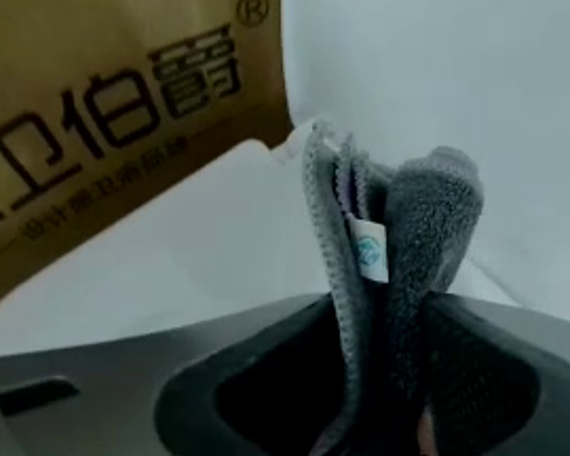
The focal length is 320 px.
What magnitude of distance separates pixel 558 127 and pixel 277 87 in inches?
11.98

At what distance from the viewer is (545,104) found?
0.257ft

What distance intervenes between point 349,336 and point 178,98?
0.895 feet

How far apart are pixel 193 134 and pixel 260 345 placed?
0.293 meters

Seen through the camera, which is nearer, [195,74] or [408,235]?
[408,235]

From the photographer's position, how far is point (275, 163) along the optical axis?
23.4cm

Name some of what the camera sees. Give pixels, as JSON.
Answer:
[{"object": "folded grey cloth", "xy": [419, 207]}]

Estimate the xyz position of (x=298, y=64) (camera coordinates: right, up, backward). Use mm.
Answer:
(4, 97, -176)

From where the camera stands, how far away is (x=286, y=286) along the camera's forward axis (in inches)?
8.43

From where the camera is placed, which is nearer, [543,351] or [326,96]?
[543,351]

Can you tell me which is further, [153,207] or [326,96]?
[153,207]

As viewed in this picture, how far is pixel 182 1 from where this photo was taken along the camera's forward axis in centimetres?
21.8

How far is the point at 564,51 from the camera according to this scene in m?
0.063

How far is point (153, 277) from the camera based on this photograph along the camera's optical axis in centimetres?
23.0

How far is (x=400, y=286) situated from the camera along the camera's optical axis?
0.098 meters

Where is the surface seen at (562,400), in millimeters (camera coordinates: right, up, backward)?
(47, -37, -44)

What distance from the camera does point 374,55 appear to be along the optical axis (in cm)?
12.6

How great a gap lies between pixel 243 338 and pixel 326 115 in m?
0.142
